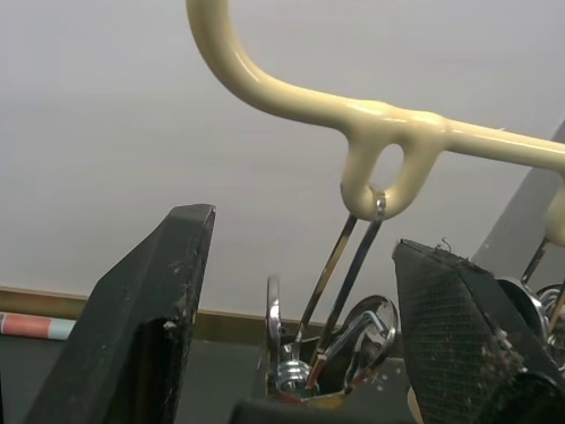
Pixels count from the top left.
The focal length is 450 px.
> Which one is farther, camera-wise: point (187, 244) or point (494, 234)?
Point (494, 234).
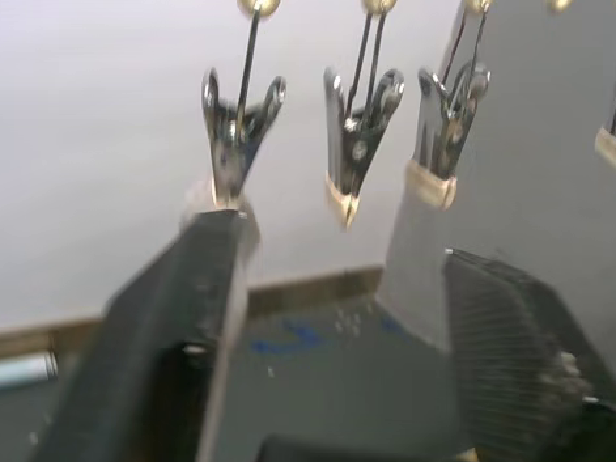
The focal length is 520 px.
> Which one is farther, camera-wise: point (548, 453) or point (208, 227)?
Point (208, 227).
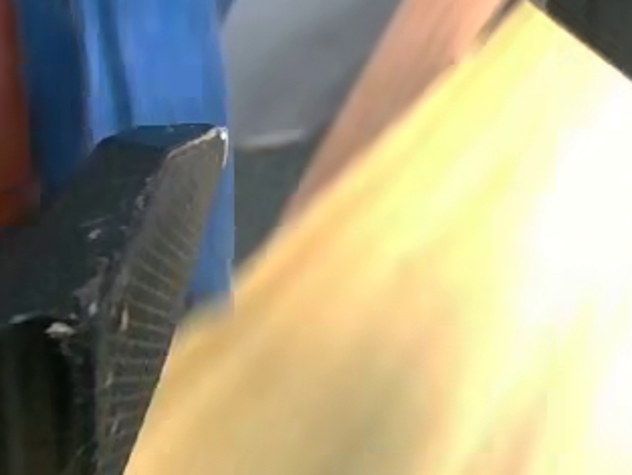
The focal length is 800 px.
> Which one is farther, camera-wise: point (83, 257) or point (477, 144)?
Point (477, 144).
